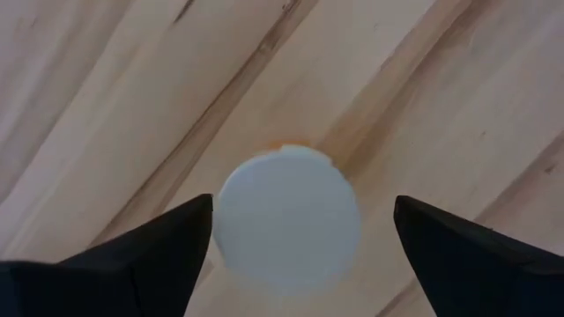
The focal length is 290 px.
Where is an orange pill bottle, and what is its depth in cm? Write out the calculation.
Position in the image: (288, 219)
Endpoints: (219, 249), (355, 197)
Size in pixels = √((355 - 219)² + (249 - 197)²) = 146 px
Actual size ≈ 4.5 cm
Depth = focal length · actual size / size in pixels = 290 · 4.5 / 146 = 8.9 cm
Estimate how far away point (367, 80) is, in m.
0.14
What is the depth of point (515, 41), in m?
0.14
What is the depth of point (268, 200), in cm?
8.6
